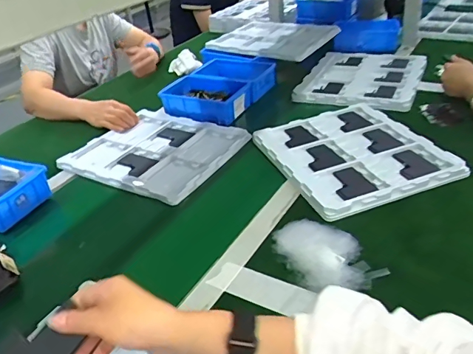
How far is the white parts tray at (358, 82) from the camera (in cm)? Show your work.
Edge pixels: (293, 89), (416, 93)
True size ≈ 32.7 cm
Size in the image = √((416 - 293)² + (93 - 89)²) = 123 px
Focal length ≈ 440 px
Depth = focal length × true size / size in the image = 440 × 32.7 / 123 = 117.0 cm
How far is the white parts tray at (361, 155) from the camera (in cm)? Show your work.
Edge pixels: (253, 133), (469, 174)
True size ≈ 42.5 cm
Size in the image = √((469 - 253)² + (174 - 133)²) = 220 px
Depth = focal length × true size / size in the image = 440 × 42.5 / 220 = 85.0 cm
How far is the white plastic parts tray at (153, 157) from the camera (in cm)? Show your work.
Edge pixels: (56, 162), (251, 136)
True size ≈ 42.1 cm
Size in the image = √((251 - 56)² + (162 - 136)²) = 197 px
Depth = focal length × true size / size in the image = 440 × 42.1 / 197 = 94.0 cm
